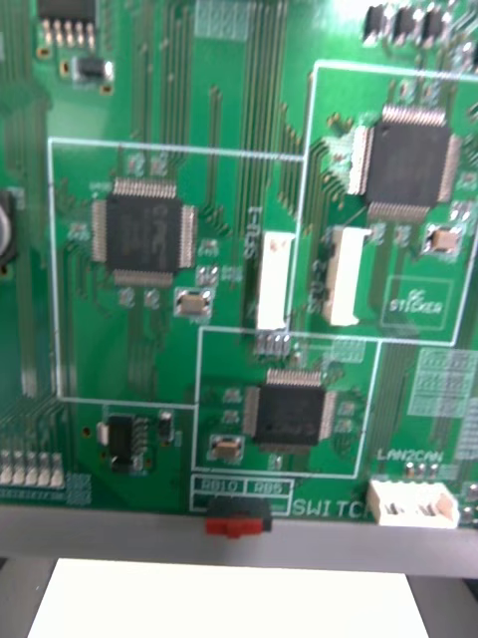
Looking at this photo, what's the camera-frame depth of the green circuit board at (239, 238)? about 53 millimeters
